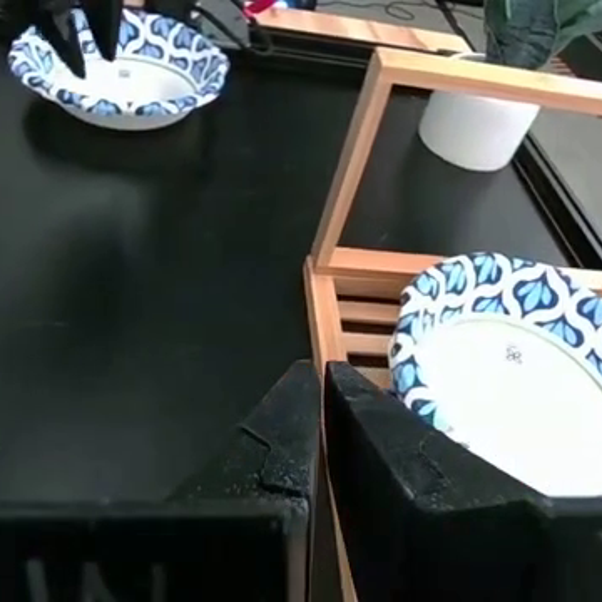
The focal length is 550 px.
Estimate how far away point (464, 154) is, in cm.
54.8
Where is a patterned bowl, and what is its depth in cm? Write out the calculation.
Location: (139, 82)
Edges: (10, 69), (228, 69)
Span in the image = 228 − 10 = 218 px
True span ≈ 19.2 cm
Depth = focal length × true span / span in the image = 550 × 19.2 / 218 = 48.4 cm
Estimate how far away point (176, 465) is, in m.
0.29
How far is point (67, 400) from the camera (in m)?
0.30
